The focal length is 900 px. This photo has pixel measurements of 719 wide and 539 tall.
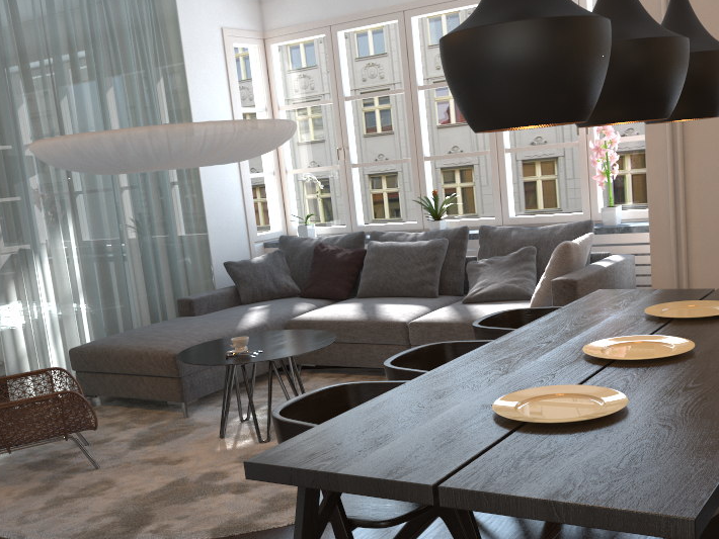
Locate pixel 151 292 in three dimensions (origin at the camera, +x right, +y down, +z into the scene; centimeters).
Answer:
(-150, 17, 659)

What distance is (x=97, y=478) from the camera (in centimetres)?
432

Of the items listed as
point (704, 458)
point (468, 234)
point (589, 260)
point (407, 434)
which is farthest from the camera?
point (468, 234)

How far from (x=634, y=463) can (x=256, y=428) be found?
2.99 meters

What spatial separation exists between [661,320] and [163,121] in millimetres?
4459

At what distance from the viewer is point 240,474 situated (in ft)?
13.5

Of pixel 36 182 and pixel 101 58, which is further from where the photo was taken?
pixel 101 58

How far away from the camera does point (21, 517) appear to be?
3904mm

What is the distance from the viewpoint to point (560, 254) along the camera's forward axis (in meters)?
5.01

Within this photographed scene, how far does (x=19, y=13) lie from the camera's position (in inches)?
229

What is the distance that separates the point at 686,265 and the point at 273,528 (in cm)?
283

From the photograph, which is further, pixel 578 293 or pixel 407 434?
pixel 578 293

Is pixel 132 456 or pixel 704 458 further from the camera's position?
pixel 132 456

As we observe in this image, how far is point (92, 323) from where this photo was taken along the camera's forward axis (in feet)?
20.2

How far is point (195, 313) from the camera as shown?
645 cm

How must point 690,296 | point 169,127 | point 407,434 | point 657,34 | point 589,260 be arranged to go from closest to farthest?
point 407,434
point 657,34
point 690,296
point 169,127
point 589,260

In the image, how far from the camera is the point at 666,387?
2.41 metres

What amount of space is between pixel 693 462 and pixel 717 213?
3365 mm

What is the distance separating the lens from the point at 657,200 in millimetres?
5040

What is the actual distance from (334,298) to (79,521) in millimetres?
3011

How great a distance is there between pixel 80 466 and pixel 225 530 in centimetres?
137

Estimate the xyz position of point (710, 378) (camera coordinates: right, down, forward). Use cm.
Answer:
(99, 31, 245)

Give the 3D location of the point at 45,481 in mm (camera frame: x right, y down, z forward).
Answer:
(-1517, 1029, 4360)
